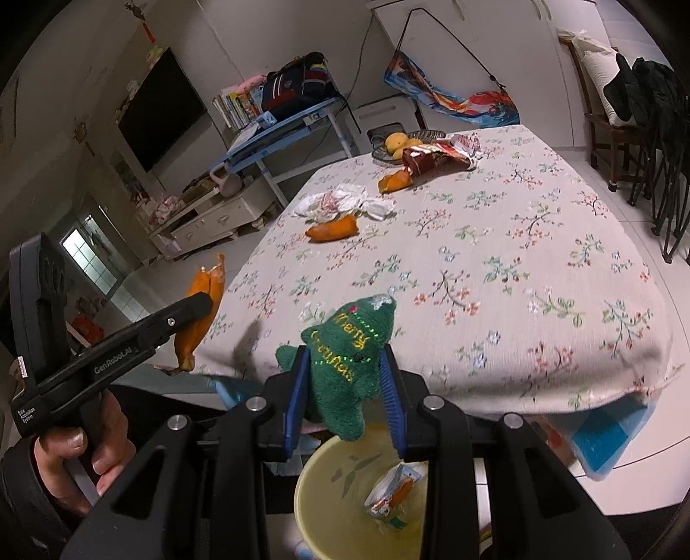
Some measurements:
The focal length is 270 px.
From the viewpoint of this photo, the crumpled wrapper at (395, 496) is 14.5 in away.
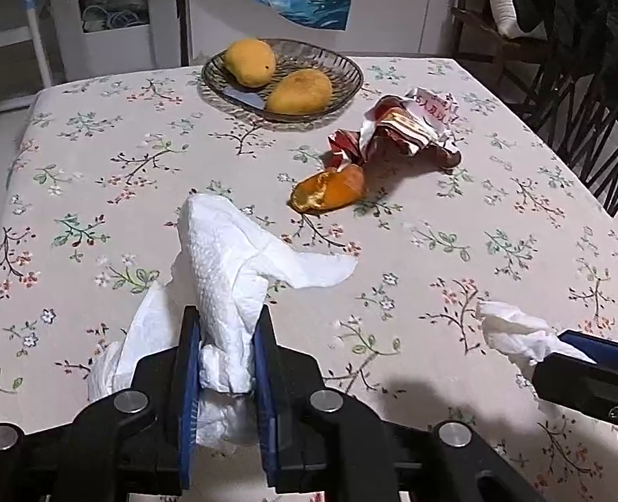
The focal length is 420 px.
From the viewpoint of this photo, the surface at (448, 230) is 11.4 in away.
